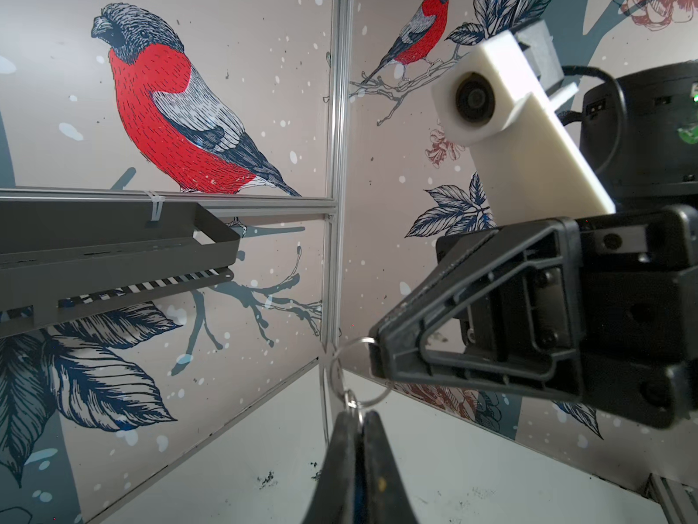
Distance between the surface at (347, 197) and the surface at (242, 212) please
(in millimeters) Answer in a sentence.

Going straight from the surface at (347, 197) to the surface at (242, 212) covers 327 mm.

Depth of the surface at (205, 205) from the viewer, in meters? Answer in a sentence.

The camera sees the surface at (205, 205) at a depth of 0.476 m.

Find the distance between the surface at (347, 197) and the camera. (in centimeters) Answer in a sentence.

In camera coordinates, the surface at (347, 197) has a depth of 80.2 cm.

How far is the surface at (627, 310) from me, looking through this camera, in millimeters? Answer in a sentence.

Looking through the camera, the surface at (627, 310) is about 102 mm away.

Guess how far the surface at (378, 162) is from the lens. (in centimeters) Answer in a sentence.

From the lens, the surface at (378, 162) is about 73.1 cm away.

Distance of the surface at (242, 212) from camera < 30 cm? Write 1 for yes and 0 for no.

0

